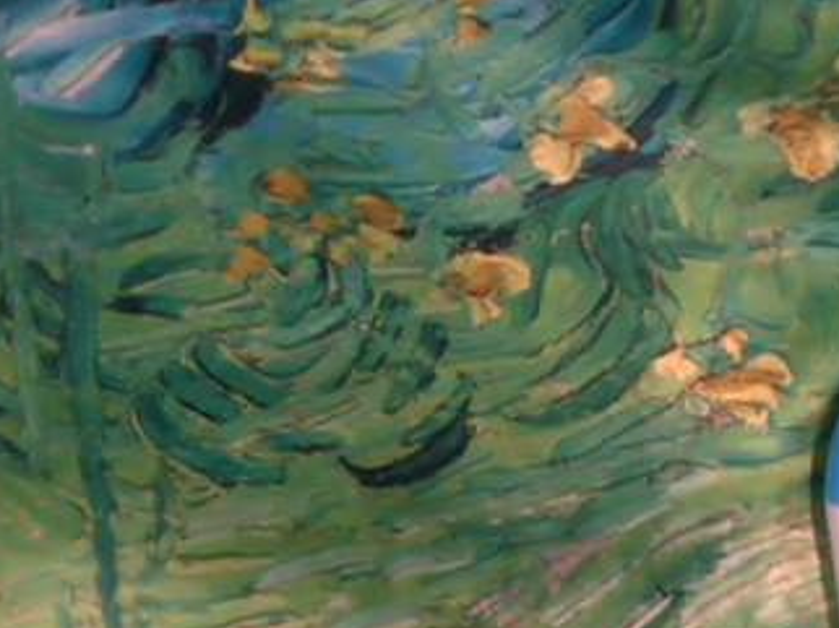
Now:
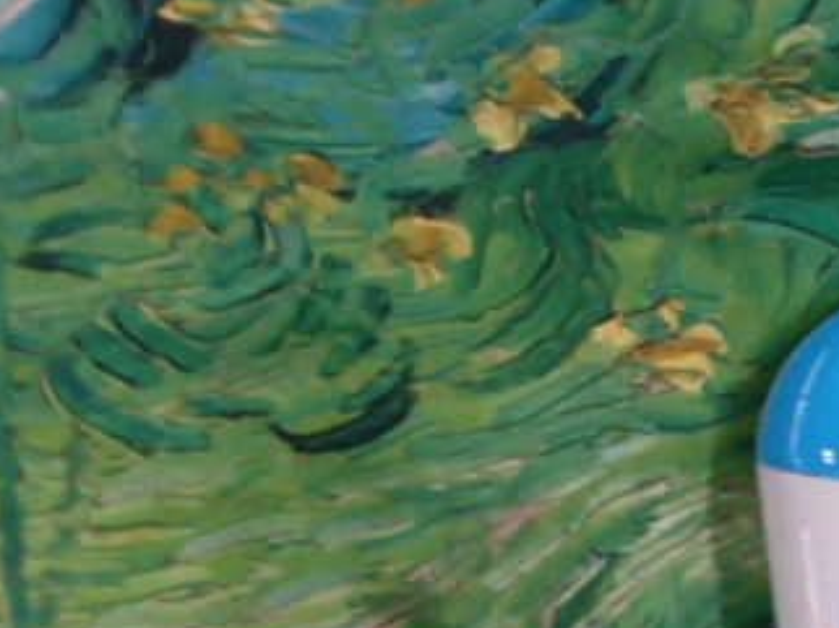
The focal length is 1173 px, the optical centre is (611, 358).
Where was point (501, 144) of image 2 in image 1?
[557, 177]
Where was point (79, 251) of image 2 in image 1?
[163, 294]
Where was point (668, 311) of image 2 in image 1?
[731, 341]
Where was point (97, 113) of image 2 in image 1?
[175, 163]
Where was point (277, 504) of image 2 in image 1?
[347, 536]
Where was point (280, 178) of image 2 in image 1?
[343, 219]
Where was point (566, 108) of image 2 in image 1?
[620, 138]
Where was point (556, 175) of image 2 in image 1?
[613, 206]
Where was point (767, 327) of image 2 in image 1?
[835, 356]
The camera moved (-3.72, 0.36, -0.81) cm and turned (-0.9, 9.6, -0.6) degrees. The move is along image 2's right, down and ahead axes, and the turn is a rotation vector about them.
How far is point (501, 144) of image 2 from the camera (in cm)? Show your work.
Same point in image 1: (557, 177)
Lens distortion: small
Without the rotation = (557, 177) rotated by (0.9, -9.6, 0.6) degrees = (358, 152)
Parallax in x = 358 − 501 = -143 px
Pixels from centre = 358 − 611 = -253 px
Depth = (focal length × move right − pixels from centre × move ahead) / parallax = (1173 × (-3.72) − (-253) × (-0.81)) / (-143) = (-4363.56 − 204.93) / (-143) = -4568.49 / (-143) = 31.9 cm
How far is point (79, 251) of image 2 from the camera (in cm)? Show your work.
Same point in image 1: (163, 294)
Lens distortion: small
Without the rotation = (163, 294) rotated by (0.9, -9.6, 0.6) degrees = (-80, 263)
Parallax in x = -80 − 79 = -159 px
Pixels from centre = -80 − 611 = -691 px
Depth = (focal length × move right − pixels from centre × move ahead) / parallax = (1173 × (-3.72) − (-691) × (-0.81)) / (-159) = (-4363.56 − 559.71) / (-159) = -4923.27 / (-159) = 31.0 cm
